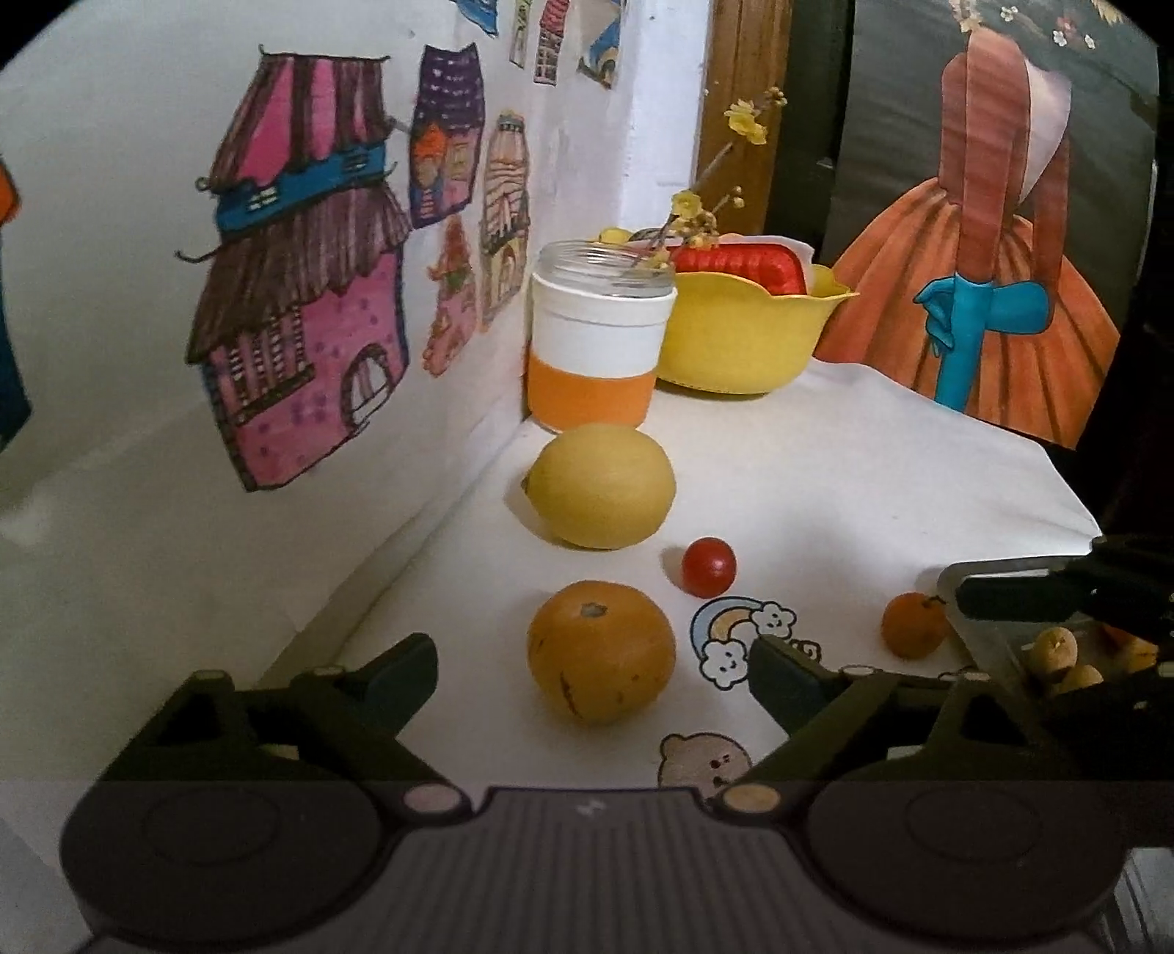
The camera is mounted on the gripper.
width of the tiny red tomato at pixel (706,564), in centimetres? Approximately 2.3 cm
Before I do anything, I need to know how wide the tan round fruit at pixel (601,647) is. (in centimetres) Approximately 4.5 cm
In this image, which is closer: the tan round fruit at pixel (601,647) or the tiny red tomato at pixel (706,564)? The tan round fruit
